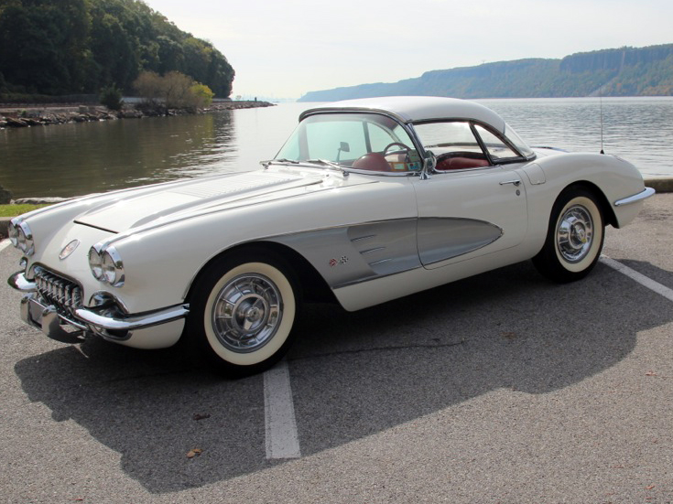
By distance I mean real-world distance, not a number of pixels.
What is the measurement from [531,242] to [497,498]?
271 cm

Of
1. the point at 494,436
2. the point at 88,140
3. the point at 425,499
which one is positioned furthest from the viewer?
the point at 88,140

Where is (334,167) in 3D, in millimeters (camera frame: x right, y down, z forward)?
(-13, -573, 4610)

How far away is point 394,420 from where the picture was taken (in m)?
3.22

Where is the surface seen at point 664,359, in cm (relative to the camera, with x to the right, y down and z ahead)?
(184, 60, 384)

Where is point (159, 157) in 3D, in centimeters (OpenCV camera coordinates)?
(-788, -420, 3013)

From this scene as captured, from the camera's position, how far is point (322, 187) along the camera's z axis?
420 cm

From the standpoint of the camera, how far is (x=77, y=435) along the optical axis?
3131mm

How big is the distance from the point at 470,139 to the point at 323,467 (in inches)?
118

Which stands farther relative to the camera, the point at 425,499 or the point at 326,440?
the point at 326,440

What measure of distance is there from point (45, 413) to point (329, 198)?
6.26 feet

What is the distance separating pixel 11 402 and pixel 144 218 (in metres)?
1.18

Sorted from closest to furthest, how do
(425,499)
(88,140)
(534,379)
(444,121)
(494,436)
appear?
(425,499)
(494,436)
(534,379)
(444,121)
(88,140)

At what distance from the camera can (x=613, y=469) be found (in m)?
2.77

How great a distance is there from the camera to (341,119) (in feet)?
16.1

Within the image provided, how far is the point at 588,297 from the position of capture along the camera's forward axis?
4967 millimetres

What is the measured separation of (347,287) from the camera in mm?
3993

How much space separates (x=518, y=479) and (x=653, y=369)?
1.43 metres

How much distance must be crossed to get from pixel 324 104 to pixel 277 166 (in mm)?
661

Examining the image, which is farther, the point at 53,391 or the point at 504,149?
the point at 504,149

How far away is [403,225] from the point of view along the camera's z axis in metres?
4.22

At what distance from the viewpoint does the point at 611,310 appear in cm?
468
